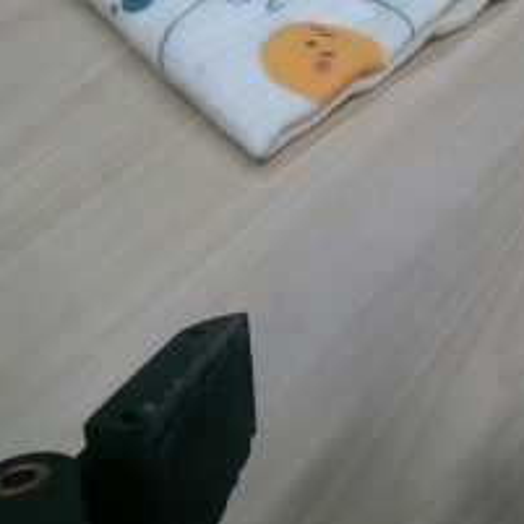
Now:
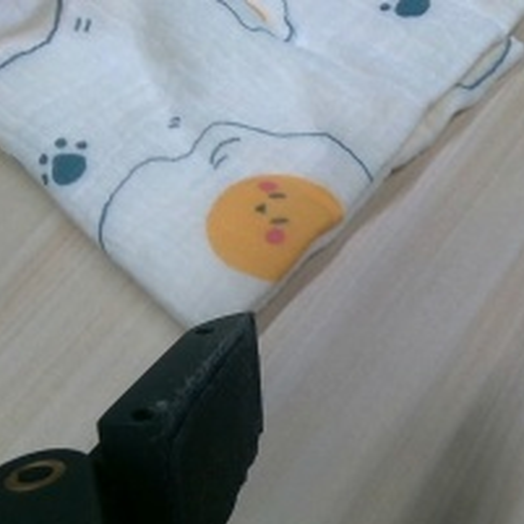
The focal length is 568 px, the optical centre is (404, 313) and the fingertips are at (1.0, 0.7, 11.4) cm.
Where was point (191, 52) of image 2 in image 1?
out of view
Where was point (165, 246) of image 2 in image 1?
[220, 62]
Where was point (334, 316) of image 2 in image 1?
[371, 148]
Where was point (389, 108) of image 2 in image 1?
out of view
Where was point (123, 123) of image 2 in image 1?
out of view
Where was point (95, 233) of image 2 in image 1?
[155, 52]
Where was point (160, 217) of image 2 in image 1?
[218, 41]
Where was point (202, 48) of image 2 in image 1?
out of view
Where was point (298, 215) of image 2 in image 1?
[345, 52]
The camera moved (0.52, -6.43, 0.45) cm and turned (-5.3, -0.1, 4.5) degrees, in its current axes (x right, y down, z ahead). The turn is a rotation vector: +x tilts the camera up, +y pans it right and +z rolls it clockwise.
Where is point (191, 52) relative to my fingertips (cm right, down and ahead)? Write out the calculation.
Same point in image 1: out of view, so can't triangulate
Estimated depth ≈ 17.4 cm
Right of the camera = (x - centre x) × depth / focal length = (191 - 404) × 17.4 / 568 = -6.5 cm
Down from the camera = (y - centre y) × depth / focal length = (52 - 313) × 17.4 / 568 = -8.0 cm
Offset = (right, down, depth) - fingertips = (-6.5, -8.0, 17.4) - (1.0, 0.7, 11.4) = (-7.5, -8.7, 6.0) cm
Between the fingers? no
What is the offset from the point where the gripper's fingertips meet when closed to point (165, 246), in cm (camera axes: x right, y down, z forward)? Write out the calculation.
Same point in image 1: (220, 62)
Lens distortion: small
With the camera's turn undone = (220, 62) rotated by (5.3, 0.1, -4.5) degrees = (191, 13)
Disparity in y = 13 - 246 = -233 px
Pixels from centre = 13 - 313 = -300 px
Depth = (focal length × move down - pixels from centre × move ahead) / disparity = (568 × (-6.43) - (-300) × 0.45) / (-233) = (-3652.24 - (-135)) / (-233) = -3517.24 / (-233) = 15.1 cm
Right of the camera = (x - centre x) × depth / focal length = (165 - 404) × 15.1 / 568 = -6.4 cm
Down from the camera = (y - centre y) × depth / focal length = (246 - 313) × 15.1 / 568 = -1.8 cm
Offset = (right, down, depth) - fingertips = (-6.4, -1.8, 15.1) - (1.0, 0.7, 11.4) = (-7.4, -2.5, 3.7) cm
Between the fingers? no
